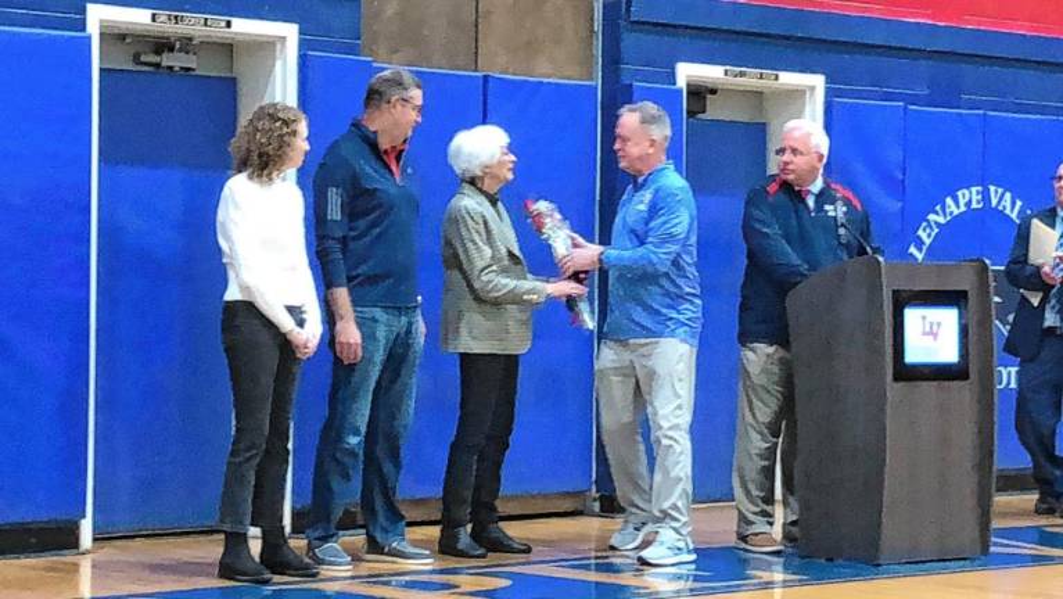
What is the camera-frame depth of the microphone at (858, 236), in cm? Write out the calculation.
Opposite edges: (836, 199), (879, 255)
Physical span across the line of sight ≈ 28.6 cm
Apparent span = sqrt((879 - 836)^2 + (255 - 199)^2) = 71 px
Focal length ≈ 1990 px
Depth = focal length * physical span / apparent span = 1990 * 28.6 / 71 = 801.6 cm
